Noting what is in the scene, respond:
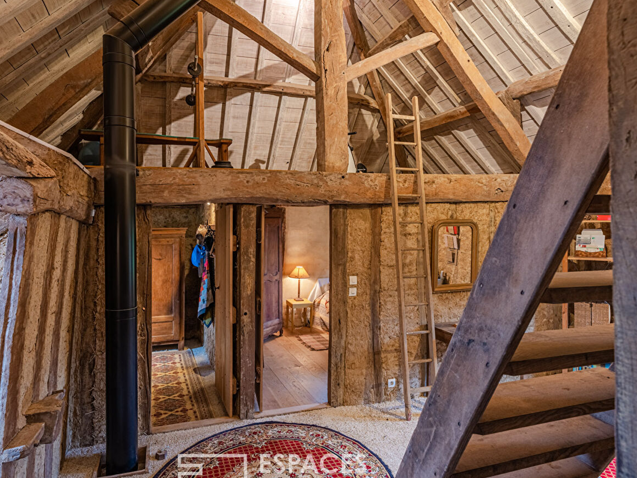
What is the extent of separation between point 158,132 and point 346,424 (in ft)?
14.9

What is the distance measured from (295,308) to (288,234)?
1400mm

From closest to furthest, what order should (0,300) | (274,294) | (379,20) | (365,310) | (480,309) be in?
(480,309), (0,300), (365,310), (379,20), (274,294)

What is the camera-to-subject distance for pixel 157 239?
18.1 feet

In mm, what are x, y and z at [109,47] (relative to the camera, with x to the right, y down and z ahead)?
(-1445, -1317, 2552)

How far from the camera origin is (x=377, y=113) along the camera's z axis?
250 inches

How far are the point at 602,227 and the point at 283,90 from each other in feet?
14.3

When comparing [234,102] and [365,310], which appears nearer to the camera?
[365,310]

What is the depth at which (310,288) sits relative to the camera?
24.8 ft

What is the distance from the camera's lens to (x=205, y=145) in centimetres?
407

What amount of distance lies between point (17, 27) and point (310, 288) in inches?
236

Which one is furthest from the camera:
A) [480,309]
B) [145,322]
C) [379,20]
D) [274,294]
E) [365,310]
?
[274,294]

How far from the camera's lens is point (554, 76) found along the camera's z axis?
3.83 m

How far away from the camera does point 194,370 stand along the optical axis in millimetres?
5129

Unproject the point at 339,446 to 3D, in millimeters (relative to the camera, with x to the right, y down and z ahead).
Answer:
(160, 1706, 3294)

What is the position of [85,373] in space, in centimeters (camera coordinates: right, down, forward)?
(-193, 110, 310)

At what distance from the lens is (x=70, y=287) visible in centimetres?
274

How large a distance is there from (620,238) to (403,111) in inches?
226

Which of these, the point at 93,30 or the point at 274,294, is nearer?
the point at 93,30

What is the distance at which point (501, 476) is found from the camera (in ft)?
4.51

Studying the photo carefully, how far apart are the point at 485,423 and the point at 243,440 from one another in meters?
2.88

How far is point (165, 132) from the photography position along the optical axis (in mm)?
5491

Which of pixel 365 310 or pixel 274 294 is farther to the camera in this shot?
pixel 274 294
